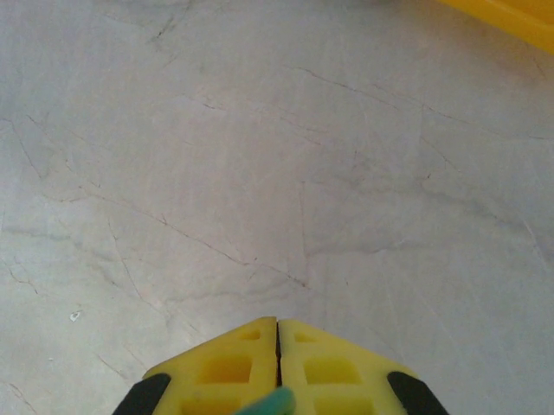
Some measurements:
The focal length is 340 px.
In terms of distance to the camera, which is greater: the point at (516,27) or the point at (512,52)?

The point at (512,52)

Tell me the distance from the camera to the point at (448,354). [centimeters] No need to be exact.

17 cm

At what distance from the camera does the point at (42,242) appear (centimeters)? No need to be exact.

25 cm

